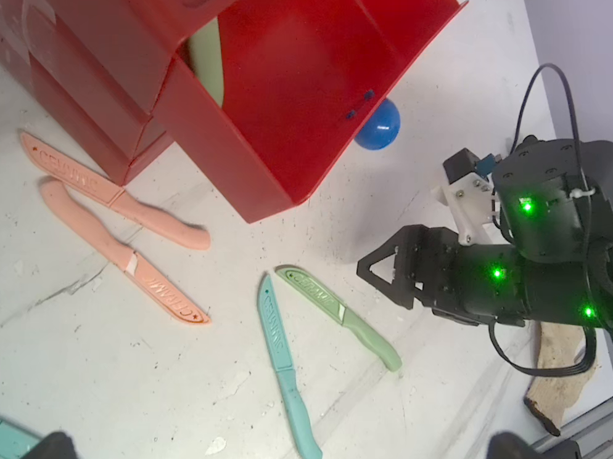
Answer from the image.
Please estimate how far the pale green fruit knife at (302, 281) lies ahead of the gripper tips along its pointing axis. Report lengths in mm. -> 287 mm.
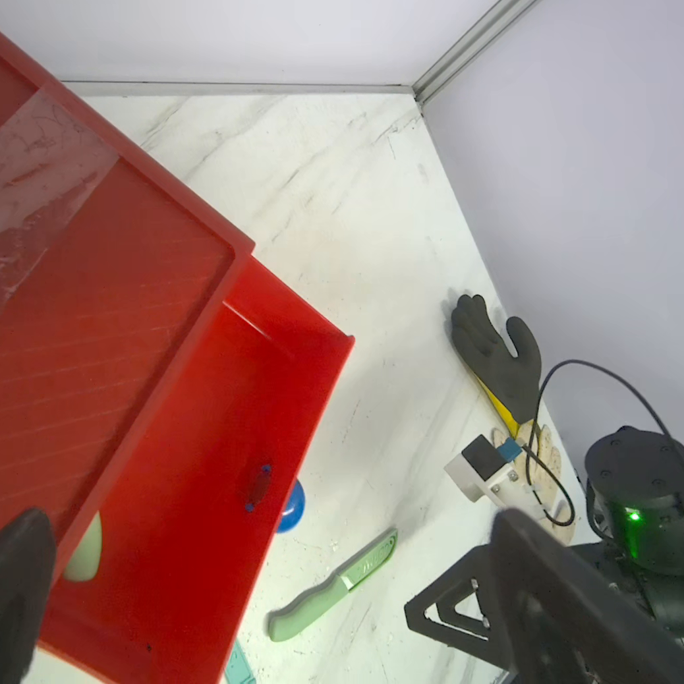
Please estimate how far the pale green knife at (289, 622) lies ahead of the gripper tips along its pointing axis. Report lengths in mm. -> 168 mm.
